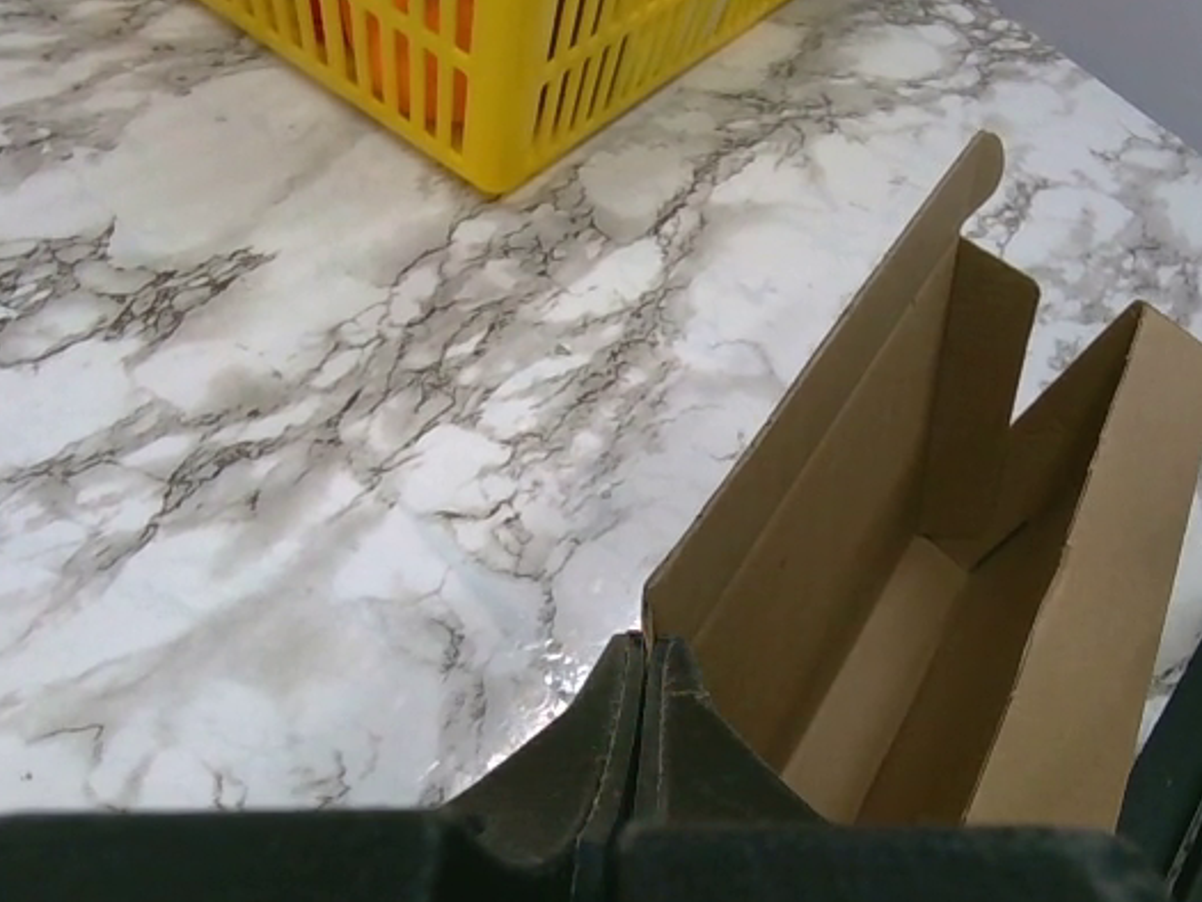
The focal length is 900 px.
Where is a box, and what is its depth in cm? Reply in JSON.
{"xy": [916, 596], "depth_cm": 34.7}
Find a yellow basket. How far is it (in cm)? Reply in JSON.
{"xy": [518, 69], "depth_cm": 33.2}
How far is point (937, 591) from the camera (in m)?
0.350
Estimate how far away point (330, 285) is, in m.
0.350
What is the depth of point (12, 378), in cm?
29.5
